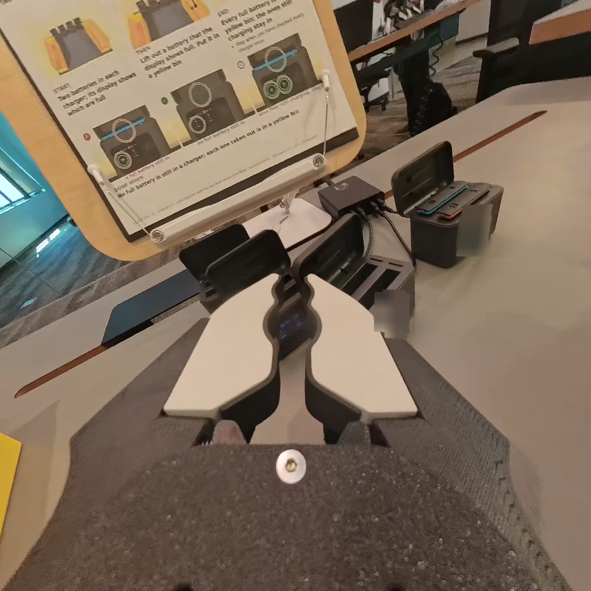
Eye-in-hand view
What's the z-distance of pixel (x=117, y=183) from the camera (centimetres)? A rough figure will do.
~26 centimetres

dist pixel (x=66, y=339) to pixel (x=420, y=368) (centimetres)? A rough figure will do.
~52 centimetres

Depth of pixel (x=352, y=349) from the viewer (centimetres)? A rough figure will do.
~8 centimetres

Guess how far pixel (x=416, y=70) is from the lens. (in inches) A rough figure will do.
~72 inches

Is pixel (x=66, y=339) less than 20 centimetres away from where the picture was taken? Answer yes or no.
no

